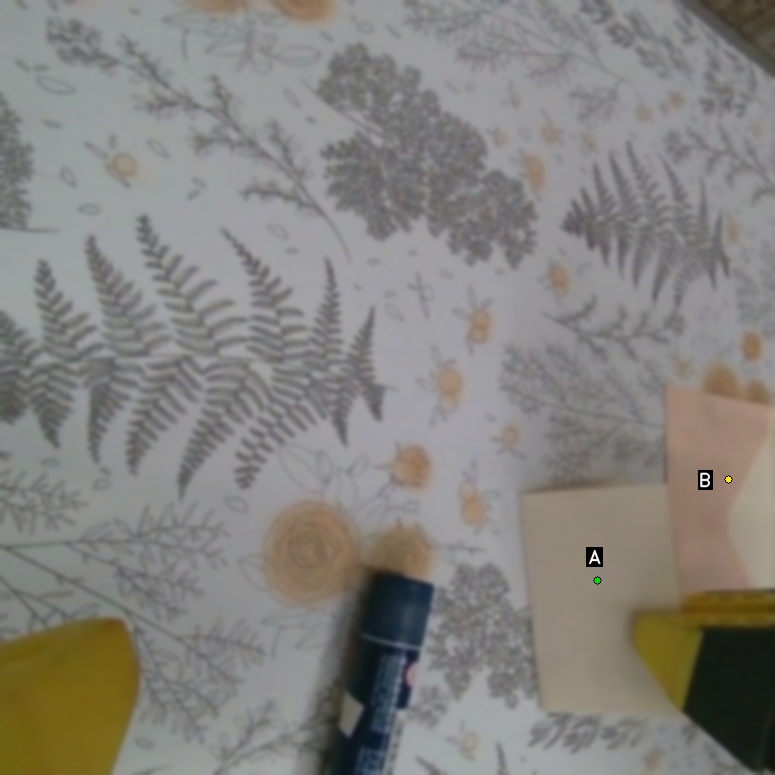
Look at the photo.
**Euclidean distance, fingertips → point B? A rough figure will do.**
373 millimetres.

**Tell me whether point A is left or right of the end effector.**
Right.

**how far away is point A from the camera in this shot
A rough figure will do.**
316 millimetres.

